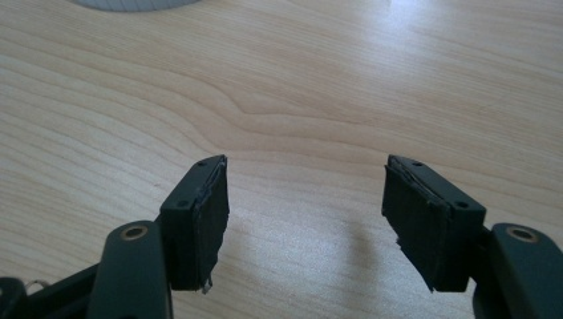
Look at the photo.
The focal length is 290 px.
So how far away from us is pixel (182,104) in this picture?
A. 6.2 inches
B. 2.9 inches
A.
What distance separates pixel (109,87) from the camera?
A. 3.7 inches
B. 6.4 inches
B.
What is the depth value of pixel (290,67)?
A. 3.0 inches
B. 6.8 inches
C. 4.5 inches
B.
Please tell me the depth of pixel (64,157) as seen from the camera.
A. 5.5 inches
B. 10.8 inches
A.
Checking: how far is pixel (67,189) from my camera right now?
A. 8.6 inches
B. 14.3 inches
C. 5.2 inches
C.
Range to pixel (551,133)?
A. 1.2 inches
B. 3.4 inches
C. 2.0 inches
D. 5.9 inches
D.
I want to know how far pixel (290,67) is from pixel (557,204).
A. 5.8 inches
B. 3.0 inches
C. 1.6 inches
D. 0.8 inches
A.
